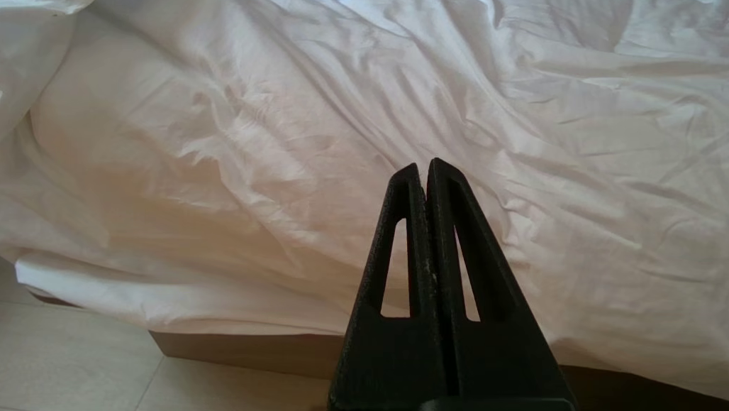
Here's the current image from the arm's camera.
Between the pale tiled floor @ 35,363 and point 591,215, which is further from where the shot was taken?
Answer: The pale tiled floor @ 35,363.
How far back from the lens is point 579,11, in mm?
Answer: ~544mm.
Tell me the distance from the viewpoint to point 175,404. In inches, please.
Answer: ~32in.
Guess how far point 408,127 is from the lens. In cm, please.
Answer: ~41cm.
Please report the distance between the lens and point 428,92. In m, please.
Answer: ~0.43m.
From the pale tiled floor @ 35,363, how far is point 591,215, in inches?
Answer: ~39in.
